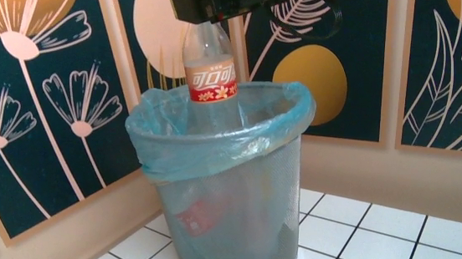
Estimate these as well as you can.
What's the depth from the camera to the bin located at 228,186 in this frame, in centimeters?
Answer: 41.2 cm
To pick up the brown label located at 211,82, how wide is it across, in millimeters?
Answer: 55 mm
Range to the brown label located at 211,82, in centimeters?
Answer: 37.1 cm
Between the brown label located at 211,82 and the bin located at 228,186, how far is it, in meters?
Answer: 0.127 m
